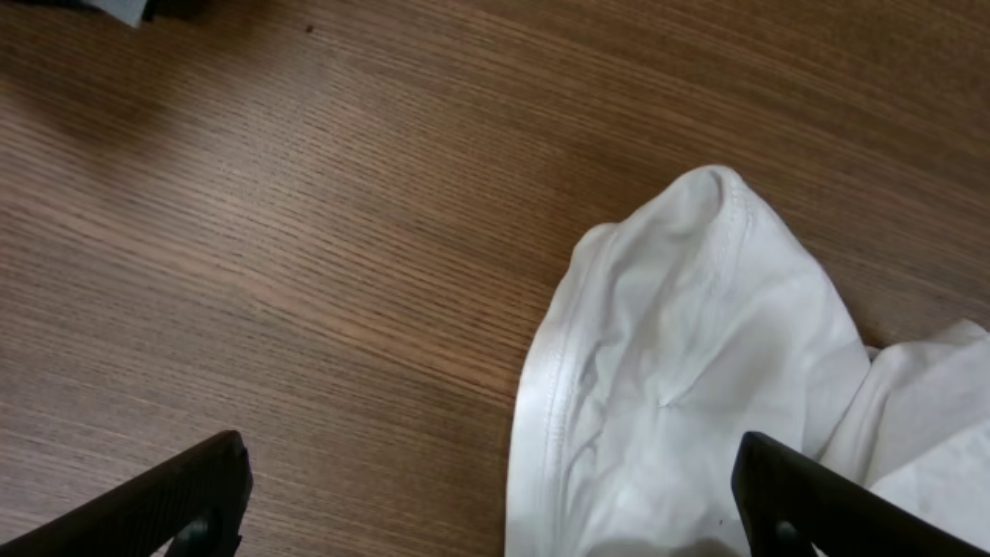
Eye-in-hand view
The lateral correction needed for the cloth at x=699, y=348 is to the right.
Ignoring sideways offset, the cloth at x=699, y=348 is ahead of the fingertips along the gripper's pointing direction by 8.9 cm.
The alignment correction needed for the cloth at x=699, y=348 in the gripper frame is 7.8 cm right and 3.5 cm down.
